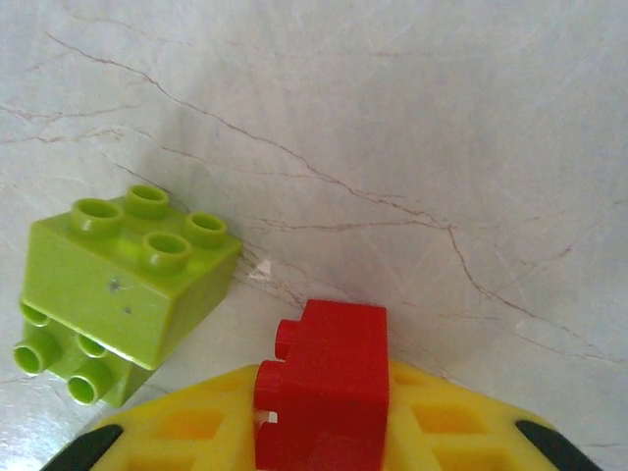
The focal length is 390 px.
1. What's the z-distance of the green lego at [128, 270] from the camera?
(A) 7.1 cm
(B) 3.4 cm
(A)
2. Would a ruler show the green lego at [128, 270] as wider than 8 cm?
(A) No
(B) Yes
(A)
3. What's the end-to-end length of the green lego at [128, 270]?
(A) 2.8 cm
(B) 8.9 cm
(C) 5.0 cm
(D) 1.6 cm
(C)
4. From this vantage point, how far off is the red lego at [326, 392]?
(A) 9.7 cm
(B) 6.6 cm
(B)
5. The red lego at [326, 392] and the green lego at [128, 270]: distance?
(A) 8.4 cm
(B) 4.2 cm
(C) 16.9 cm
(D) 34.0 cm
(B)
